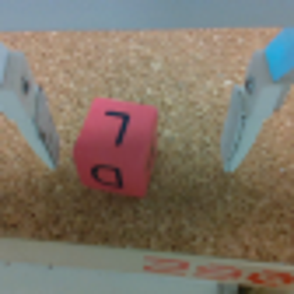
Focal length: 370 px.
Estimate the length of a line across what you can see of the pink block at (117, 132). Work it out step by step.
Real span: about 4.8 cm
Edges: (107, 190), (124, 101)
Apparent span = sqrt((124 - 107)^2 + (190 - 101)^2) = 91 px
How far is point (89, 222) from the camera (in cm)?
19.4
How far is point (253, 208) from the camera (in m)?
0.202
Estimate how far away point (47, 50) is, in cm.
26.6
